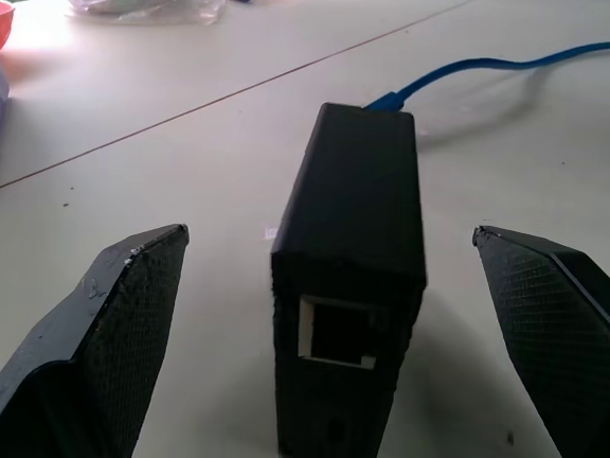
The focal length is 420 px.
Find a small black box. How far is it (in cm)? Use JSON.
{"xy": [348, 257], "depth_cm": 6.2}
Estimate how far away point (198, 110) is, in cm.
23.4
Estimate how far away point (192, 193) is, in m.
0.169
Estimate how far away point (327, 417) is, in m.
0.078
